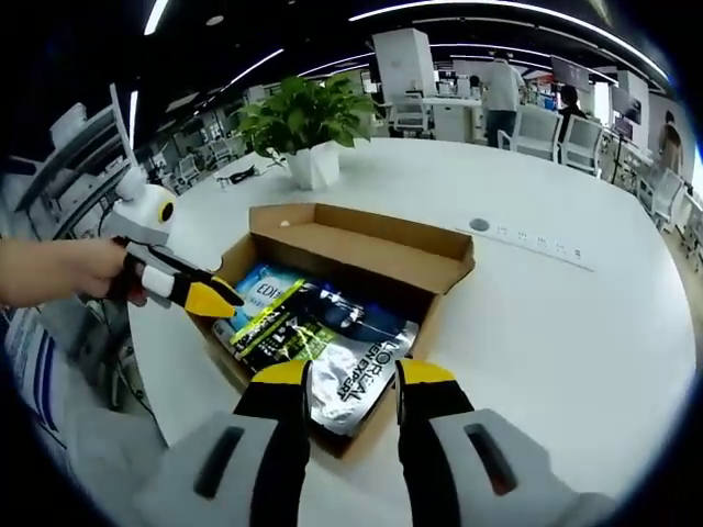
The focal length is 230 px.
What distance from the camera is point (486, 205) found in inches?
16.75

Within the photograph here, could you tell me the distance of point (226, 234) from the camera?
1.834ft

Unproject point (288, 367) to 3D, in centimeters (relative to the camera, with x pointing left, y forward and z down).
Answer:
(2.9, 9.5, 4.9)

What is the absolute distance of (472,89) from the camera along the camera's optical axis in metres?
3.46

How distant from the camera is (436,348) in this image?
0.24 m

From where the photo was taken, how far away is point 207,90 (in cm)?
384.4

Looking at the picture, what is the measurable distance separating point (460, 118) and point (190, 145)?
19.999 feet

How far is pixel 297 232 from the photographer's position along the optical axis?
1.249ft

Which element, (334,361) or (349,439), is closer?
(349,439)

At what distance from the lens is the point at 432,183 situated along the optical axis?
0.53 m

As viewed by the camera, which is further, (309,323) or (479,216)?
(479,216)

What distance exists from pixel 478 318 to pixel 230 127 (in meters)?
6.74

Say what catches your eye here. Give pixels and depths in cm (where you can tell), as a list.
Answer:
- silvery bag [352, 384]: 16.6 cm
- potted plant [308, 121]: 48.0 cm
- white table [571, 329]

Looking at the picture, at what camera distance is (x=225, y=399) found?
228mm

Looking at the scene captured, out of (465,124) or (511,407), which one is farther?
(465,124)

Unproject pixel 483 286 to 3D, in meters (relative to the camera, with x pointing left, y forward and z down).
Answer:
(-0.184, 0.286, 0.037)

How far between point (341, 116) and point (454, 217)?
0.38m

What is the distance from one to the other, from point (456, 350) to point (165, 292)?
30.8cm
